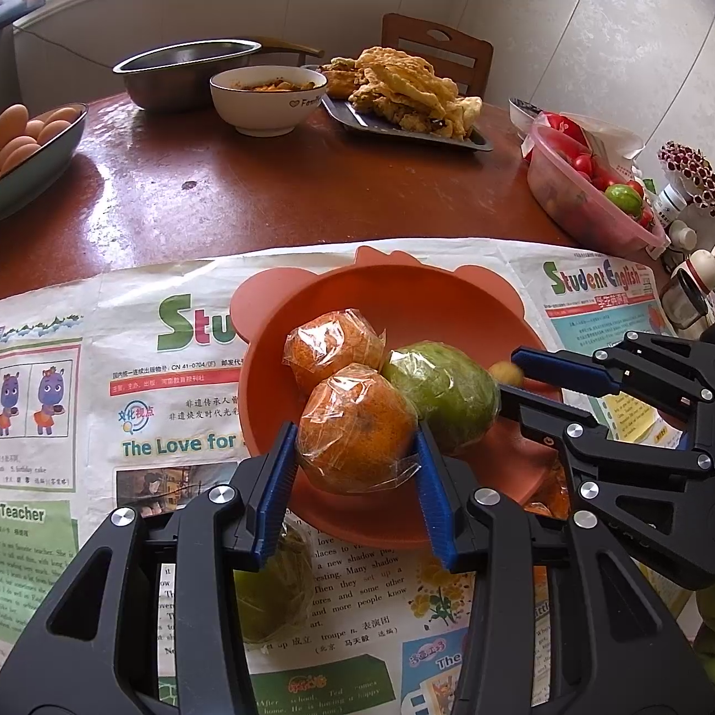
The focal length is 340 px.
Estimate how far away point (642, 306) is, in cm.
27.5
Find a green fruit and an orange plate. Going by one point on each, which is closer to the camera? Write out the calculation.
Green fruit: at (452, 393), depth: about 12.5 cm
Orange plate: at (467, 308), depth: about 18.3 cm
Comparison: 12.5 < 18.3
Answer: green fruit
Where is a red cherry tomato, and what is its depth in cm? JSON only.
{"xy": [583, 165], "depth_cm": 30.7}
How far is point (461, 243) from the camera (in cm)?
23.7
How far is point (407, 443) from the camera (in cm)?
10.9
